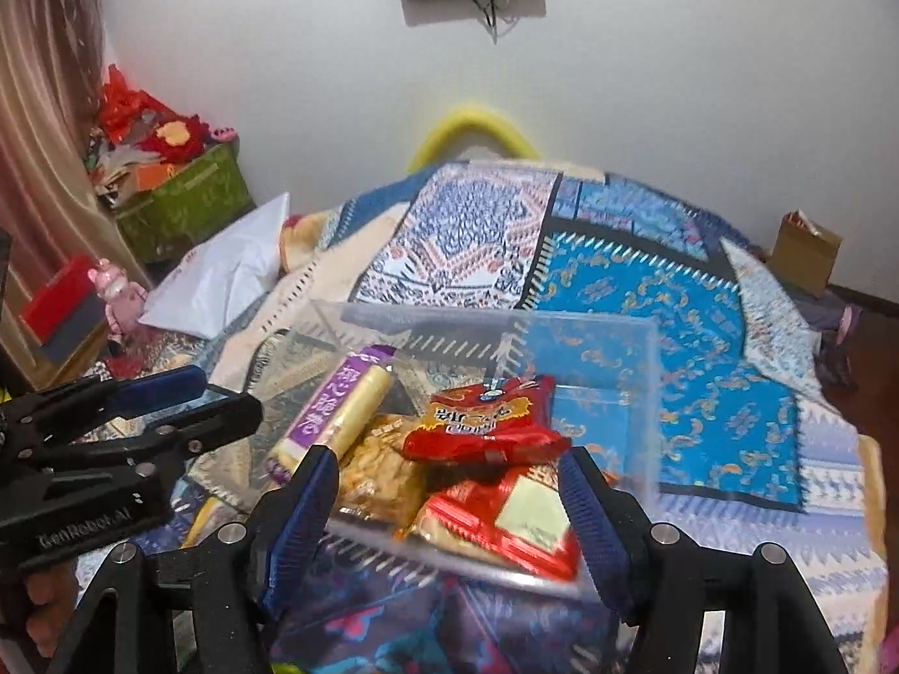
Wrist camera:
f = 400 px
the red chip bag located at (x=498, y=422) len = 75 mm
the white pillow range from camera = 769 mm
